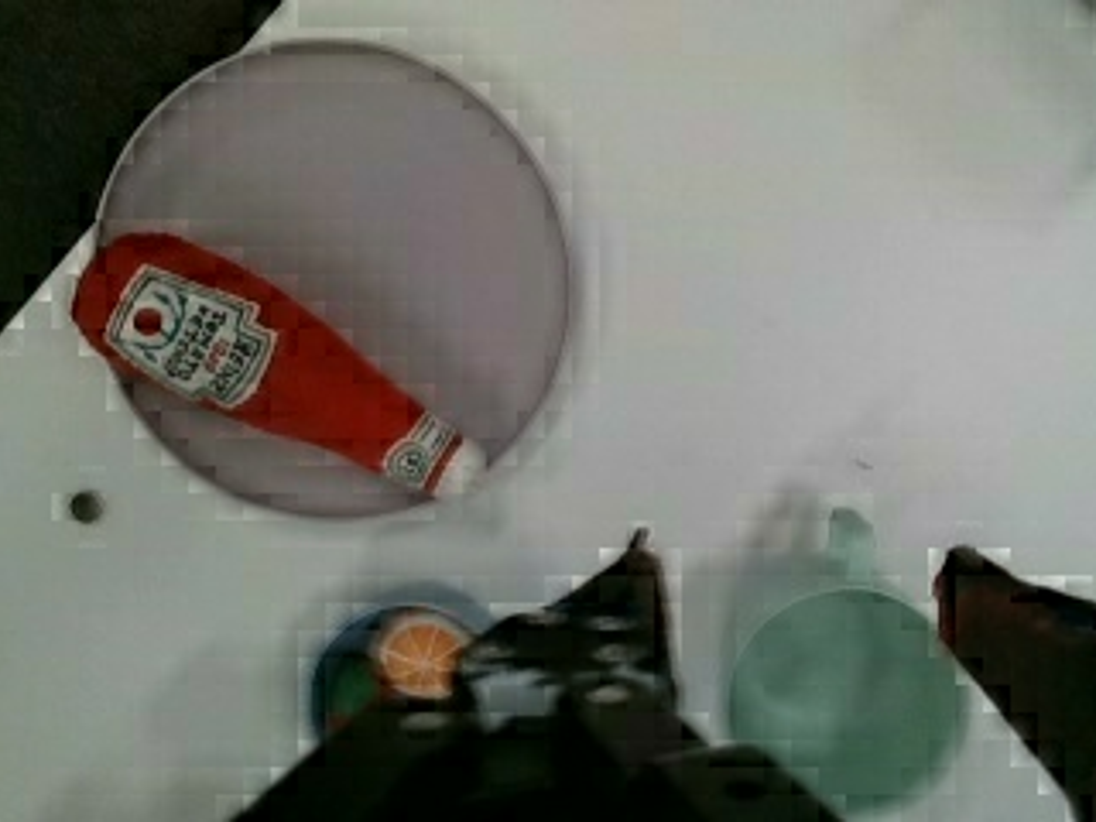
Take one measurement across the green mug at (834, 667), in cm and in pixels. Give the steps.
Real size ≈ 12.2 cm
Edges: (730, 732), (922, 614)
Size in the image = sqrt((922 - 730)^2 + (732 - 614)^2) = 225 px
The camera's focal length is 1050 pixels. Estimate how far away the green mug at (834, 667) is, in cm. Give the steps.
Depth = focal length * real size / size in the image = 1050 * 12.2 / 225 = 56.9 cm
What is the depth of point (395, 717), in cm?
10.1
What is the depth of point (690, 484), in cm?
57.1
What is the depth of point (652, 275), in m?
0.574
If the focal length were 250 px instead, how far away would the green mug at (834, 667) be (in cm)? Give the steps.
Depth = focal length * real size / size in the image = 250 * 12.2 / 225 = 13.6 cm
